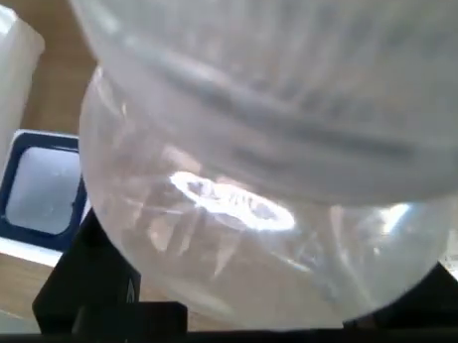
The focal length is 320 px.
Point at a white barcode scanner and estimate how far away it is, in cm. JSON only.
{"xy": [40, 200], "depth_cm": 27.3}
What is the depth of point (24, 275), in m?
0.31
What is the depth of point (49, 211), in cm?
26.9
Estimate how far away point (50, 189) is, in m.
0.28
